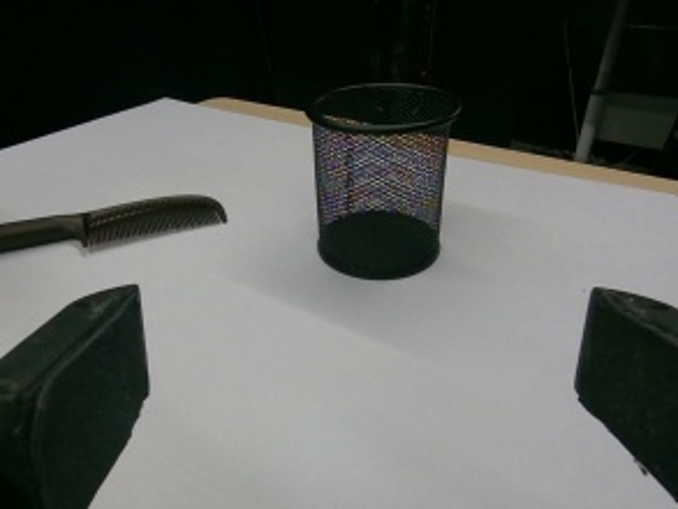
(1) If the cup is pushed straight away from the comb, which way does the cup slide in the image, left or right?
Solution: right
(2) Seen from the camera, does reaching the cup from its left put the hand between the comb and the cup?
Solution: yes
